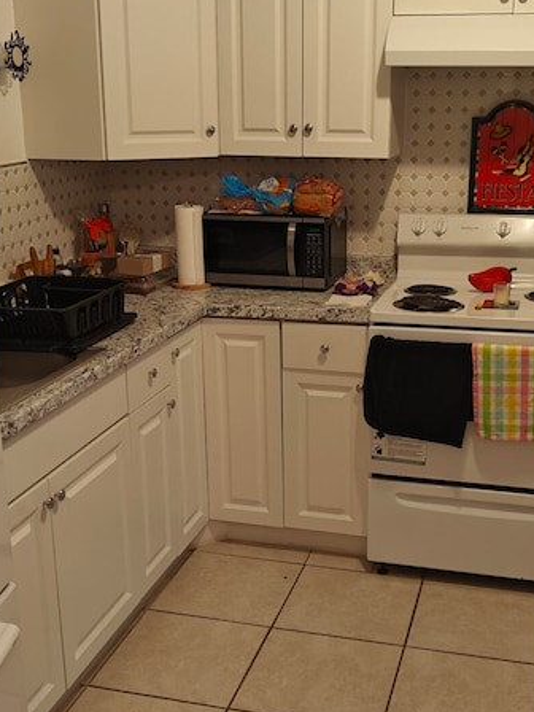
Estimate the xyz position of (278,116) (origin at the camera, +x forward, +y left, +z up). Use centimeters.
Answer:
(331, -4, 85)

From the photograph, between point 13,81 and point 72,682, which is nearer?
point 72,682

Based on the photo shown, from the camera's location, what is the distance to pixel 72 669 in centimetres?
251

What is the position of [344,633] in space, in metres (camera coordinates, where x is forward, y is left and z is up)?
(2.93, -0.24, -0.87)

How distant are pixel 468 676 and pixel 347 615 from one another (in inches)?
18.5

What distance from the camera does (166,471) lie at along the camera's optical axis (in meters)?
3.06

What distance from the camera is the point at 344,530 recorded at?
131 inches

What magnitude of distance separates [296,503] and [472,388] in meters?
0.82

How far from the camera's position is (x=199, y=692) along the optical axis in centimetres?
266

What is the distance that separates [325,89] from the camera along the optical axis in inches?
127

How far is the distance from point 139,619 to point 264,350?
0.98 meters

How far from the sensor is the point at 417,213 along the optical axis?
353cm

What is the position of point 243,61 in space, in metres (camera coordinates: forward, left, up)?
(3.29, 0.08, 1.04)

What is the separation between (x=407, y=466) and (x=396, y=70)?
140cm

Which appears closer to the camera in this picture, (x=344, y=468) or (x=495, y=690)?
(x=495, y=690)

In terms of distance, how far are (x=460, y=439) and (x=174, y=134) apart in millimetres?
1447

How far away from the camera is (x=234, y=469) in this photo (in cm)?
339

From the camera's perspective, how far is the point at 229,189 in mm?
3479

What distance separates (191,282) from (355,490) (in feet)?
3.14

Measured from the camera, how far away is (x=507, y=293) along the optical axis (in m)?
3.16

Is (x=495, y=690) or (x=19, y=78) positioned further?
(x=19, y=78)
